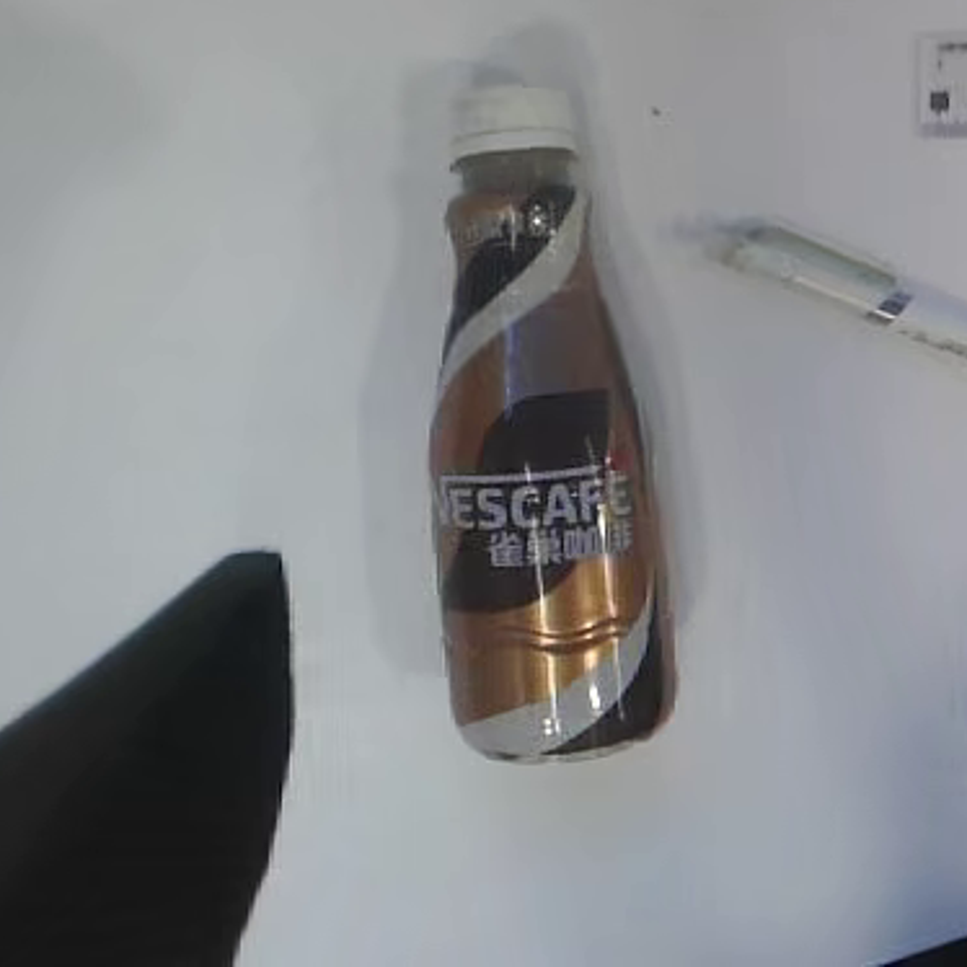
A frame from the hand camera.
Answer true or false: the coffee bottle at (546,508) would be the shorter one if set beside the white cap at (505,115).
false
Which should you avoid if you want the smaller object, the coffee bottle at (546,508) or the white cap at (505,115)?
the coffee bottle
